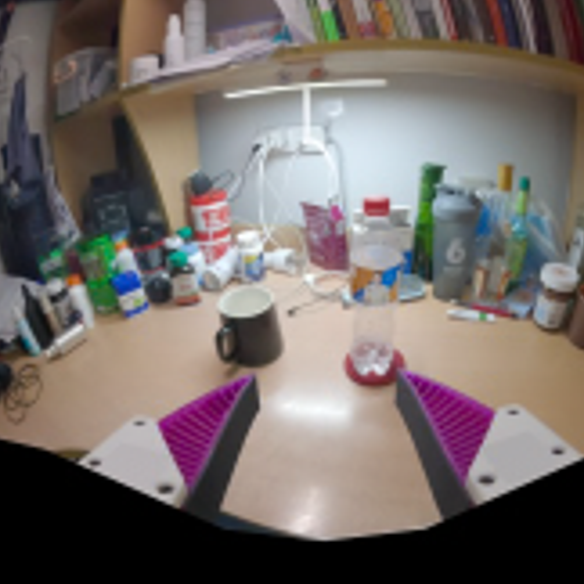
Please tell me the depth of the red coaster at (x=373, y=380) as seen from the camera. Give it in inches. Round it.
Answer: The red coaster at (x=373, y=380) sits 17 inches from the camera.
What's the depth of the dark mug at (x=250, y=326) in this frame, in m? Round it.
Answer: The dark mug at (x=250, y=326) is at a depth of 0.46 meters.
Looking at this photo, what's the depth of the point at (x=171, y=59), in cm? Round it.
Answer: The distance from the camera to the point at (x=171, y=59) is 45 centimeters.
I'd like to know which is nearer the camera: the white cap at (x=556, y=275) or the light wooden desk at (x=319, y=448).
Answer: Between the white cap at (x=556, y=275) and the light wooden desk at (x=319, y=448), the lens is nearest to the light wooden desk.
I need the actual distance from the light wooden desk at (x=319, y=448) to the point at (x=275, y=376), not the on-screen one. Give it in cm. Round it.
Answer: The segment joining the light wooden desk at (x=319, y=448) and the point at (x=275, y=376) has a length of 15 centimeters.
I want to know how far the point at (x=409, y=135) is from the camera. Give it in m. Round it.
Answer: Seen from the camera, the point at (x=409, y=135) lies at a depth of 0.70 meters.
